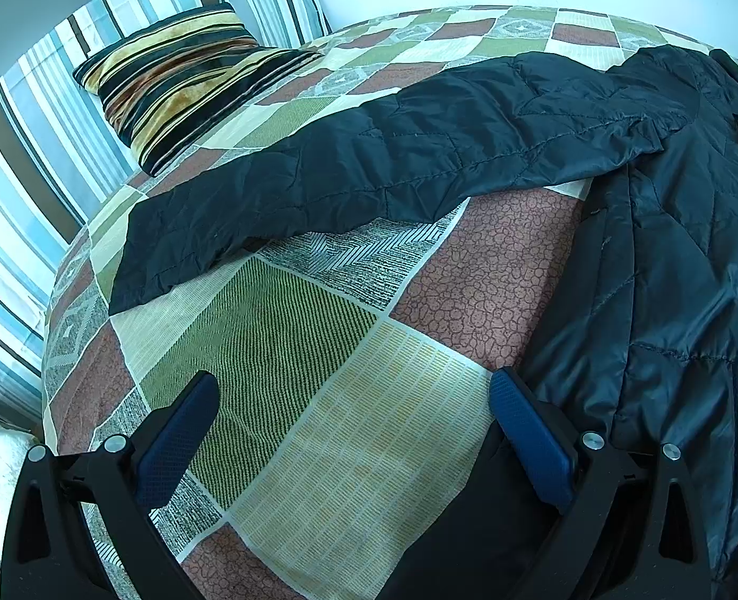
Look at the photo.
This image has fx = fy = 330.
Can you tell how much farther the camera is from the striped pillow at pixel x=180, y=77 than from pixel x=401, y=295 (mm)?
Approx. 285 mm

Tell me the distance between the patchwork bedspread at pixel x=302, y=363 and the striped pillow at pixel x=180, y=77. Report lengths in mm.
Approx. 623 mm

What's the z-distance of the patchwork bedspread at pixel x=302, y=363 from the camera (mm)?
Approx. 138 mm

